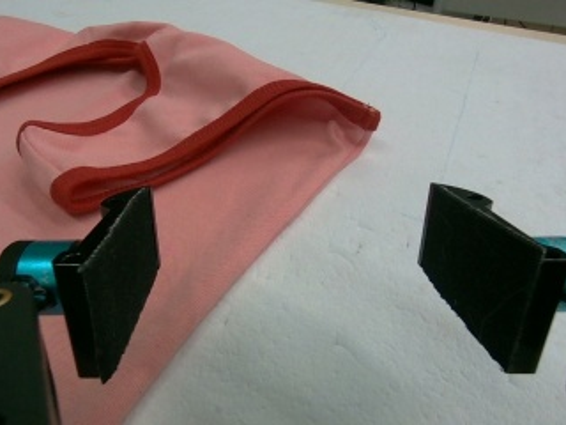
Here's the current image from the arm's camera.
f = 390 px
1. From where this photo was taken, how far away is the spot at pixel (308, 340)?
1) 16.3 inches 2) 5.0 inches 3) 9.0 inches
2
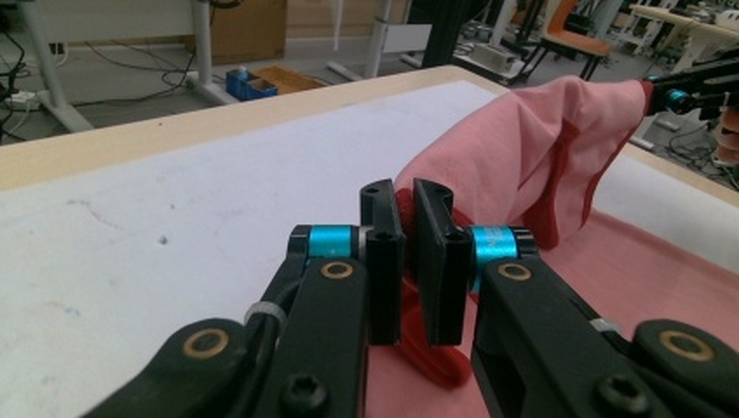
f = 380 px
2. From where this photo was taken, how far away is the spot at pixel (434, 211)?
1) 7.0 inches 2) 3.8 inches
2
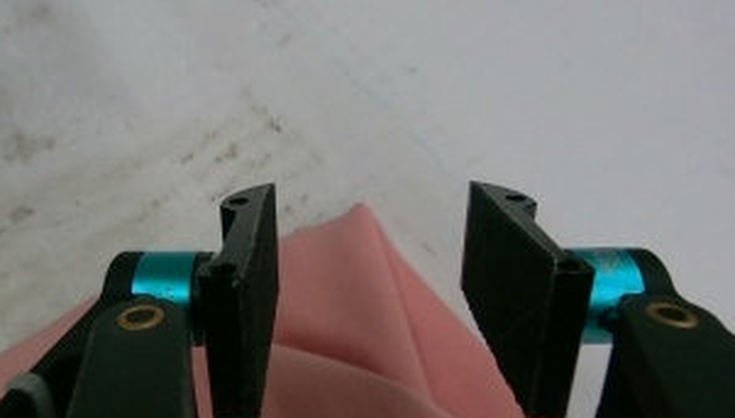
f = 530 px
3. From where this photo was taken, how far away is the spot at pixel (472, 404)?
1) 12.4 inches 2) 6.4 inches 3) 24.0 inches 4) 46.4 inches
2
